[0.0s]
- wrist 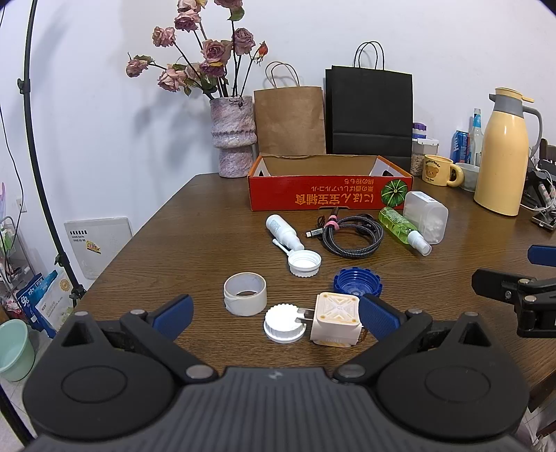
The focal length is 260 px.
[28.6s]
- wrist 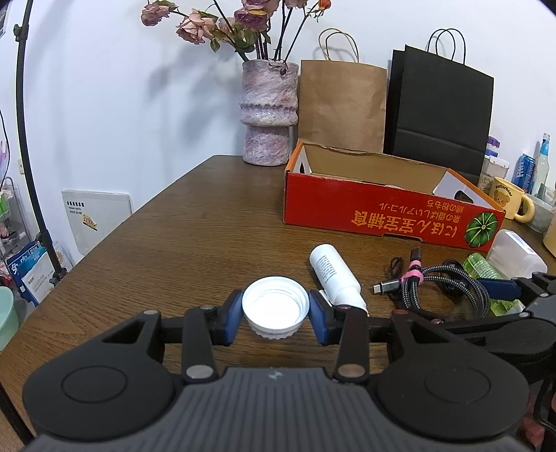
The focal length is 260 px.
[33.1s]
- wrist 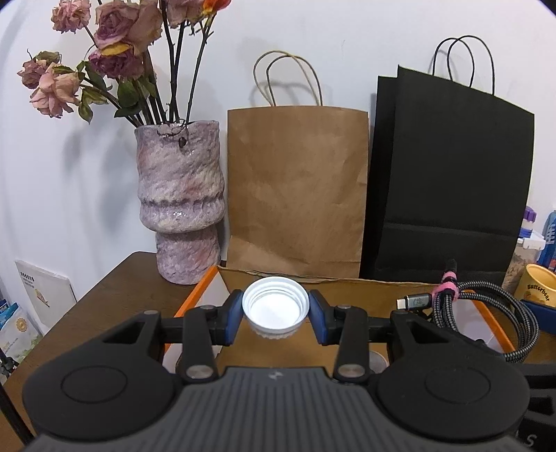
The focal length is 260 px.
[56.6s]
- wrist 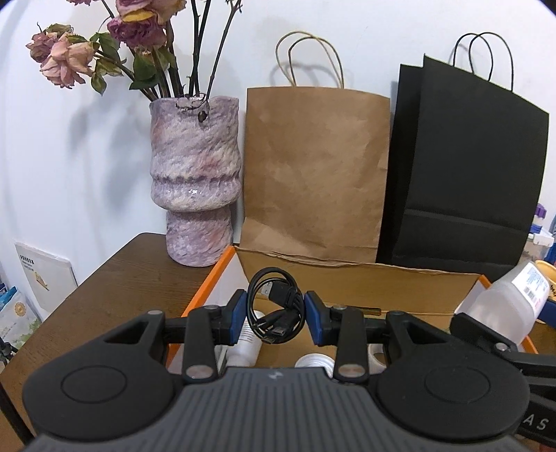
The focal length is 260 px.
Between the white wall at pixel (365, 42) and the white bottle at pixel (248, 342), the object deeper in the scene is the white wall.
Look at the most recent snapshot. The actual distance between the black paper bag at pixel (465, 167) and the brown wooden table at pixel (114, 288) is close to 499 mm.
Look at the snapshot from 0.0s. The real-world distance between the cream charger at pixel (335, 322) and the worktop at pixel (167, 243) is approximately 314 mm.
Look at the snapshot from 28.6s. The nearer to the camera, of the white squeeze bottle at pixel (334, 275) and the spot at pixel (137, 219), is the white squeeze bottle at pixel (334, 275).
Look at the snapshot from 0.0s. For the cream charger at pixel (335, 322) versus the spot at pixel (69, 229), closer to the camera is the cream charger at pixel (335, 322).
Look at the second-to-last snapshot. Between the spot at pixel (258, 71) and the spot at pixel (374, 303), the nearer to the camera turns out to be the spot at pixel (374, 303).
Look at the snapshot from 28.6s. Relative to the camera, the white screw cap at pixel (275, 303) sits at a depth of 144 mm.
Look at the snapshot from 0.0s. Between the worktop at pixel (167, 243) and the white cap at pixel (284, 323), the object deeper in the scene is the worktop.
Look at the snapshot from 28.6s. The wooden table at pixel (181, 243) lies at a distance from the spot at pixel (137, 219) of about 102 mm.
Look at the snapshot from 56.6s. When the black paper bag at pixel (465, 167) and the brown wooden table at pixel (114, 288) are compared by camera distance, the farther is the brown wooden table.
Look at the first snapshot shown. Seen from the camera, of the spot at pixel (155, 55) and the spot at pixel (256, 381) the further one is the spot at pixel (155, 55).
